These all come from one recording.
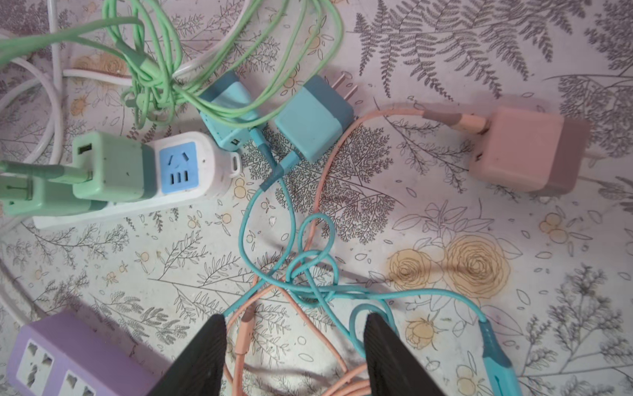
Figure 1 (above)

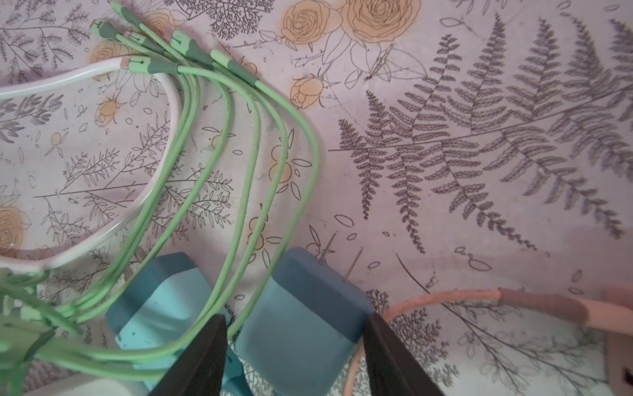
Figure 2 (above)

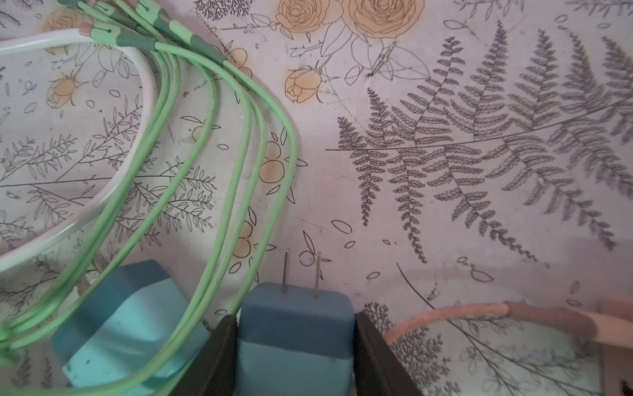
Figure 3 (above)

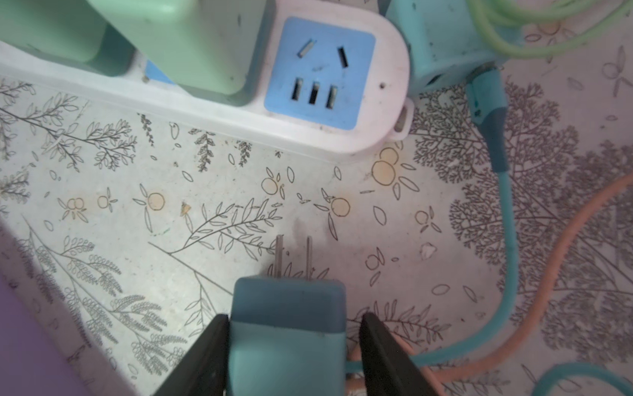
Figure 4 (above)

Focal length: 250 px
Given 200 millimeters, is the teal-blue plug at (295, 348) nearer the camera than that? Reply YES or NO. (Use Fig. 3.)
YES

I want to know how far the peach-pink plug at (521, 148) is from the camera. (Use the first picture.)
160 millimeters

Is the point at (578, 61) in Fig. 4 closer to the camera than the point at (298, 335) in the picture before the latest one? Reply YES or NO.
NO

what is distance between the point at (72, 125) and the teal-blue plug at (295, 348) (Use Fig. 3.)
163 millimeters

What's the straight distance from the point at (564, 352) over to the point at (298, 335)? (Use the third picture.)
108 millimeters

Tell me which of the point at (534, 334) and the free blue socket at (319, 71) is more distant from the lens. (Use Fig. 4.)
The point at (534, 334)

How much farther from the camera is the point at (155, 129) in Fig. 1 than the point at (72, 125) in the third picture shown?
102 millimeters

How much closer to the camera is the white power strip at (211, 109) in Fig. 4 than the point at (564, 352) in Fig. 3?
21 millimeters

